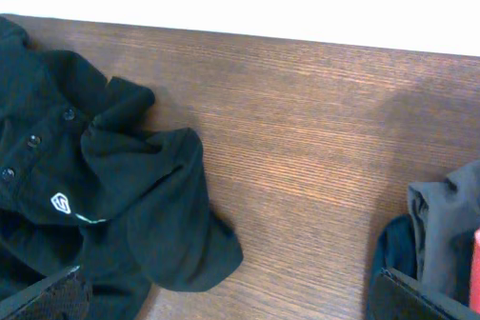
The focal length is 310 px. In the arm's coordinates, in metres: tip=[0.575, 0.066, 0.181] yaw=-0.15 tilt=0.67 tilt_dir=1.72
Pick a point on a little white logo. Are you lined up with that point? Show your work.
Little white logo: pixel (59, 202)
Where the gripper would land, going straight down: (278, 252)
Offset right in the picture ~ -0.204 m
Offset up in the picture ~ 0.042 m
Picture right, in the arm's axes = (cos(yaw), sin(yaw)) = (cos(-0.15), sin(-0.15)) = (0.989, -0.149)
Picture up, in the arm's axes = (-sin(yaw), cos(yaw)) = (0.149, 0.989)
Move = offset right * picture right + offset up * picture up = -0.204 * (0.989, -0.149) + 0.042 * (0.149, 0.989) = (-0.195, 0.072) m
New position = tip + move = (0.575, 0.066) + (-0.195, 0.072) = (0.380, 0.138) m
Distance to move = sqrt((-0.195)**2 + 0.072**2) = 0.208 m
Lined up (within 0.02 m)? 0.208 >= 0.02, so no
